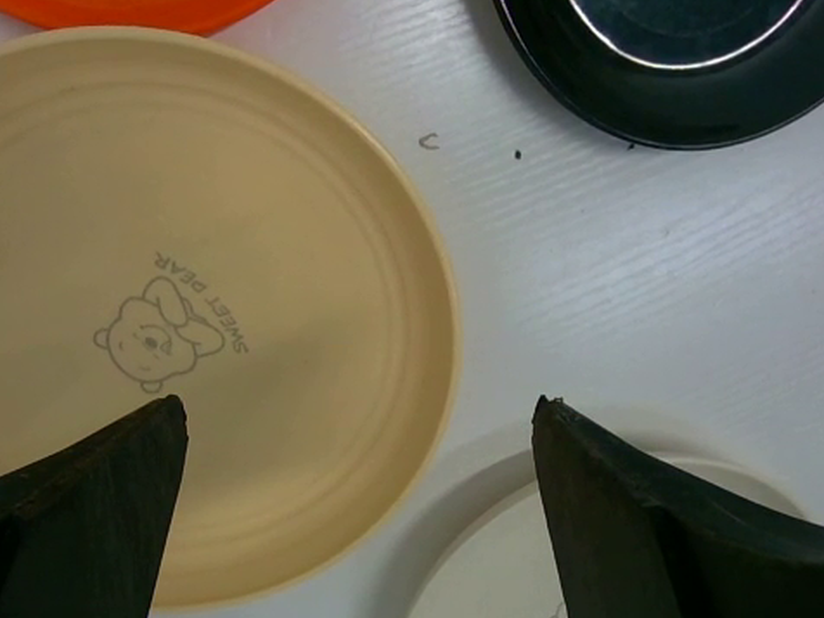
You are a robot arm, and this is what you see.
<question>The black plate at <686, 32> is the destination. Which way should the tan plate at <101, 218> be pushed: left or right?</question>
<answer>right</answer>
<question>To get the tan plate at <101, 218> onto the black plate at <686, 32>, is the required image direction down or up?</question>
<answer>up</answer>
